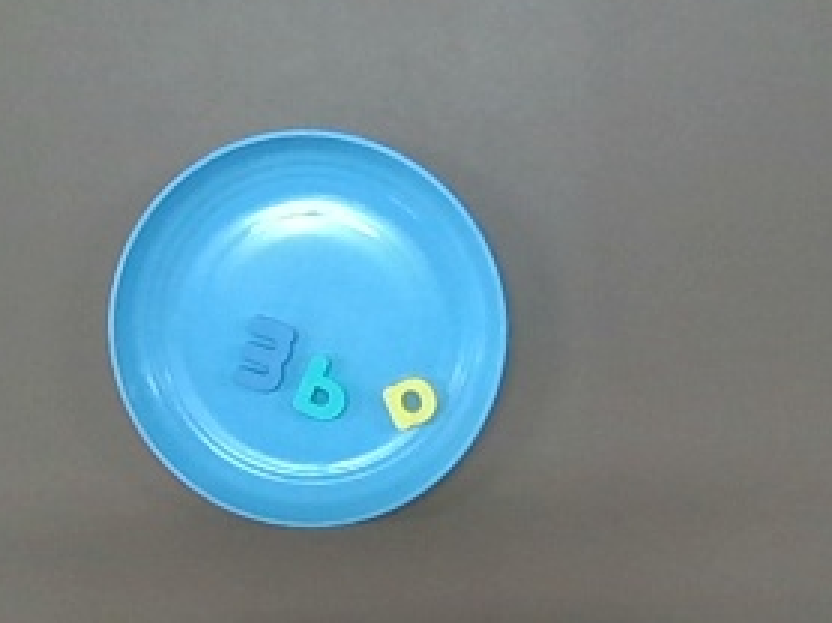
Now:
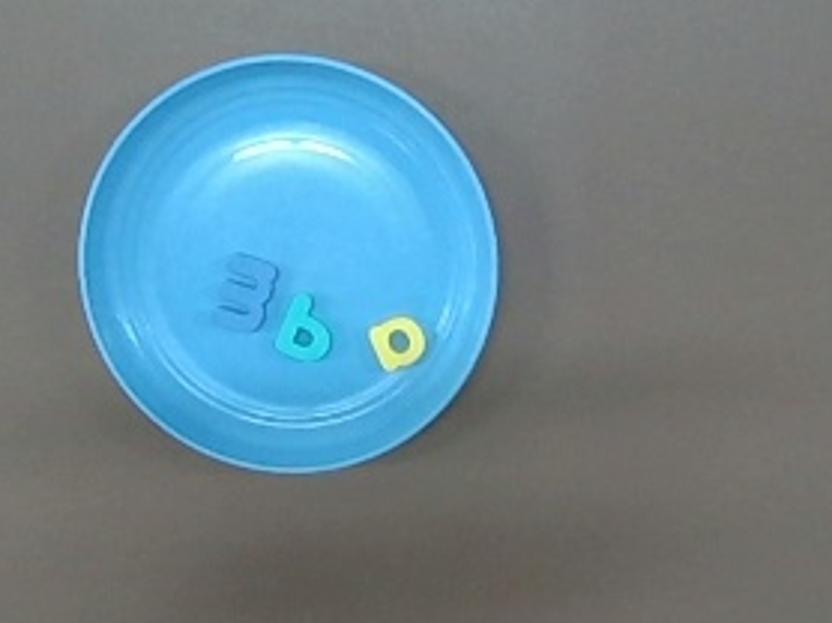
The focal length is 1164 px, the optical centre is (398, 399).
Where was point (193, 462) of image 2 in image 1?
[211, 518]
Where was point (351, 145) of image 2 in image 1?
[369, 216]
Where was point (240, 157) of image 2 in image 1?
[264, 226]
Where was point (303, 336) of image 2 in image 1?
[320, 396]
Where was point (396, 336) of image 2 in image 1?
[409, 397]
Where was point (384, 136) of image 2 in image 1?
[399, 207]
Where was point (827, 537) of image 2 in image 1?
[827, 598]
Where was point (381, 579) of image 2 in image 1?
out of view
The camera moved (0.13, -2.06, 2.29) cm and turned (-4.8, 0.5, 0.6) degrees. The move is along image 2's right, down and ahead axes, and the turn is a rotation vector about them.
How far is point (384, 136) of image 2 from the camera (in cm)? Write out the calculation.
In image 1: (399, 207)
Lens distortion: small
Corrected for the turn = (399, 207) rotated by (4.8, -0.5, -0.6) degrees = (386, 105)
Shift in y = 105 - 136 = -31 px
Pixels from centre = 105 - 399 = -294 px
Depth = (focal length × move down - pixels from centre × move ahead) / shift = (1164 × (-2.06) - (-294) × 2.29) / (-31) = (-2397.84 - (-673.26)) / (-31) = -1724.58 / (-31) = 55.6 cm
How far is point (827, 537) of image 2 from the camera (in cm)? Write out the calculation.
In image 1: (827, 598)
Lens distortion: small
Corrected for the turn = (827, 598) rotated by (4.8, -0.5, -0.6) degrees = (813, 494)
Shift in y = 494 - 537 = -43 px
Pixels from centre = 494 - 399 = 95 px
Depth = (focal length × move down - pixels from centre × move ahead) / shift = (1164 × (-2.06) - 95 × 2.29) / (-43) = (-2397.84 - 217.55) / (-43) = -2615.39 / (-43) = 60.8 cm
